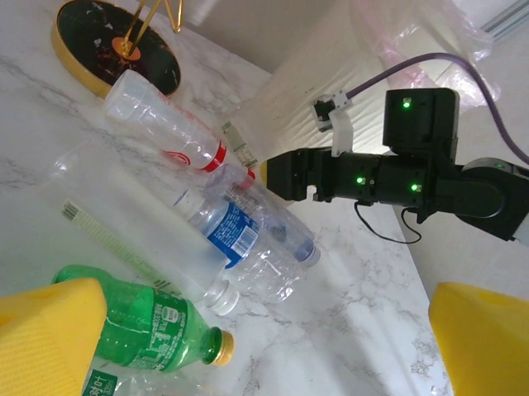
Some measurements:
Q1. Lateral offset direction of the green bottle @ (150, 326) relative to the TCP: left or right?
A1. left

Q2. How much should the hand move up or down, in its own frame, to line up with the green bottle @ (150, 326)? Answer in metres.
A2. down: 0.129 metres

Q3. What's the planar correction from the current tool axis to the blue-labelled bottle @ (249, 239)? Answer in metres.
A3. left: 0.020 metres, down: 0.137 metres

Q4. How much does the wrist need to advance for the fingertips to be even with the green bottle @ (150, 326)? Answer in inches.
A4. 3.6 inches

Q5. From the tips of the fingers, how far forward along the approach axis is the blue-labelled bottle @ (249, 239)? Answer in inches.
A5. 8.2 inches

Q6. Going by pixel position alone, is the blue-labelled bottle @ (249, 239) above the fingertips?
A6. yes

